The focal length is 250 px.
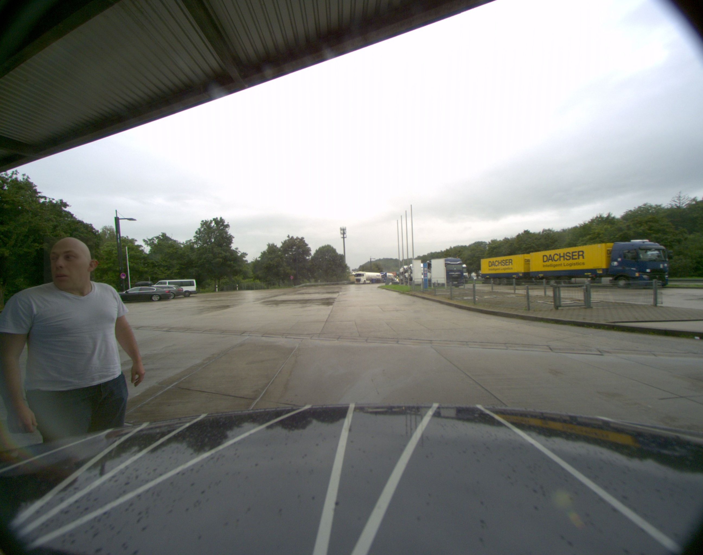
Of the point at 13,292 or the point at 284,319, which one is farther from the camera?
the point at 284,319

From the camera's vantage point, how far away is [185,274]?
136 feet

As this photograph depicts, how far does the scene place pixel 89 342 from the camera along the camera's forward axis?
60.8 inches

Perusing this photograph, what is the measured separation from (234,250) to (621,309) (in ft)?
161

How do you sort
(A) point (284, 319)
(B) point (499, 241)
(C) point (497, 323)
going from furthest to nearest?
(B) point (499, 241) > (A) point (284, 319) > (C) point (497, 323)

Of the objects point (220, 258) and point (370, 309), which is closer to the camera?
point (370, 309)

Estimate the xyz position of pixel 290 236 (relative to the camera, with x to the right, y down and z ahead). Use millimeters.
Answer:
(-15815, -10948, 62019)

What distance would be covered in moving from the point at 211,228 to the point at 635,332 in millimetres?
48954

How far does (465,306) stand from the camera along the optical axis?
11.5 meters

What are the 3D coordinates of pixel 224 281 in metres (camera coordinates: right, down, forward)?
(-29.62, 0.21, 56.78)

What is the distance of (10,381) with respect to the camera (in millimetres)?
1276

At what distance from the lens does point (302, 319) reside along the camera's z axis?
33.2ft

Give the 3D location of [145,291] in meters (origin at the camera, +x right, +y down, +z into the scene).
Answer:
(-18.69, 1.04, 22.23)

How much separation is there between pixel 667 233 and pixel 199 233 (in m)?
70.4

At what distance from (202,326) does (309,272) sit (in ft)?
168

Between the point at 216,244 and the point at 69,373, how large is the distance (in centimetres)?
4613

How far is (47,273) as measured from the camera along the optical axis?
132cm

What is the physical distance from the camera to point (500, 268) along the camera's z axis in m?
34.2

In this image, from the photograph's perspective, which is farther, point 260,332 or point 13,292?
point 260,332

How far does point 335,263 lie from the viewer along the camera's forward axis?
69770 millimetres

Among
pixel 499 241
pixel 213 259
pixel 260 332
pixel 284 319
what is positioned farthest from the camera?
pixel 499 241

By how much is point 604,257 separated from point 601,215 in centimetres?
2707

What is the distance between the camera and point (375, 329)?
7.91 m
